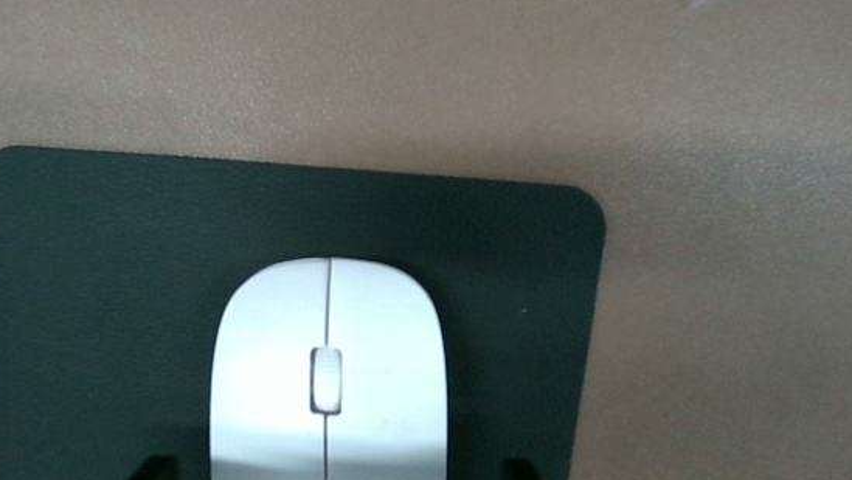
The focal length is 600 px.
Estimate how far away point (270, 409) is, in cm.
14.3
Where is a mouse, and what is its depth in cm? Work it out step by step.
Location: (329, 382)
Edge pixels: (210, 445), (446, 445)
Apparent size = 446 - 210 = 236 px
Real size ≈ 5.7 cm
Depth = focal length × real size / apparent size = 600 × 5.7 / 236 = 14.5 cm
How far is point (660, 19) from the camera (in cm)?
14.5
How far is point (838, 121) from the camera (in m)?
0.15
